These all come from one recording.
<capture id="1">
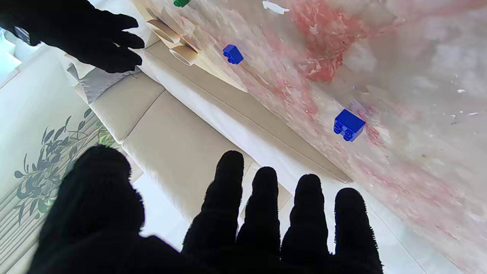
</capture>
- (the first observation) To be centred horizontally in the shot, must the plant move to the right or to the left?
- Right
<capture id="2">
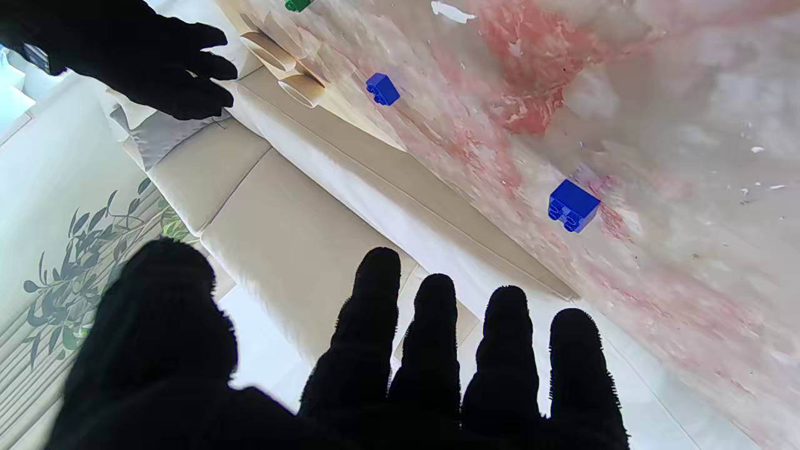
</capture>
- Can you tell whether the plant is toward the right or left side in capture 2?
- Left
